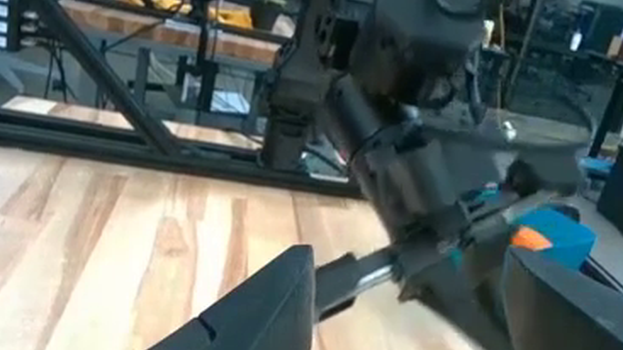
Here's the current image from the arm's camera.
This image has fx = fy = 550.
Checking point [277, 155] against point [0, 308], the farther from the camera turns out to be point [277, 155].
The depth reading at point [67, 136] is 66.0 cm.
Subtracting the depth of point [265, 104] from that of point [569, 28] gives 405.2 cm.
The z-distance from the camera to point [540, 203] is 32.2 cm.
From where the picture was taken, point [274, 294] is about 8.2 cm away.
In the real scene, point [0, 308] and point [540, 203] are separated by 36.1 cm, point to point.
